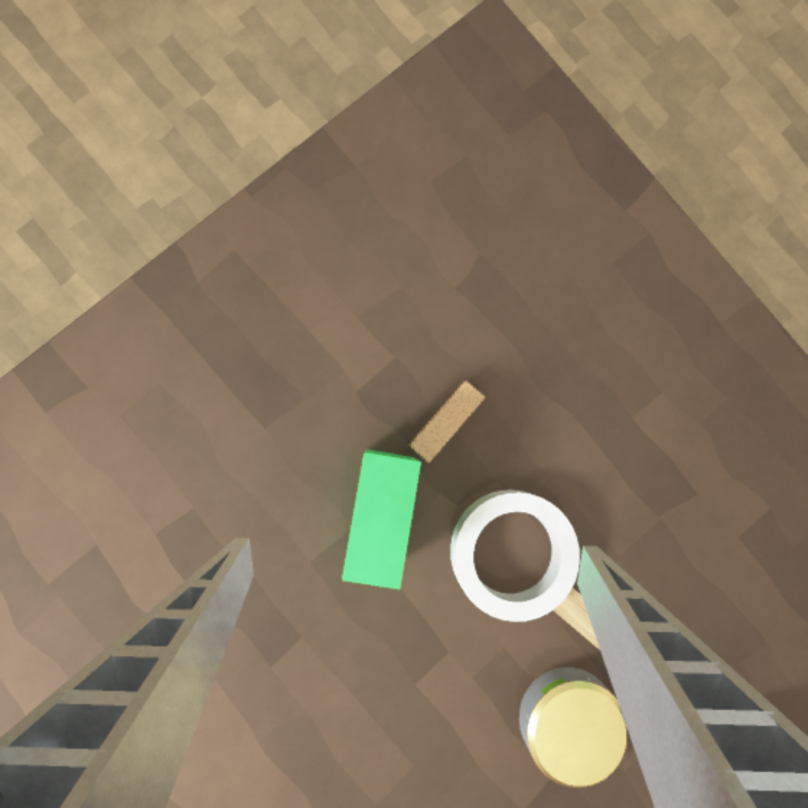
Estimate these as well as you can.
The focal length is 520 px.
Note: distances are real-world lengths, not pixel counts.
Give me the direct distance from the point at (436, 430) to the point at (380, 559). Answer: 12.2cm
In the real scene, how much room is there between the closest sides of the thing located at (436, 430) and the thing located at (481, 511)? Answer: 5.5cm
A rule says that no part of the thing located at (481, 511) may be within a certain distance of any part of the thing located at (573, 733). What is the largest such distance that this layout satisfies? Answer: 5.4cm
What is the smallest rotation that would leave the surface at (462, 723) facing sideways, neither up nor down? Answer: 90°
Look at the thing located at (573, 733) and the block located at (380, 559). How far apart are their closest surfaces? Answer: 15.8cm
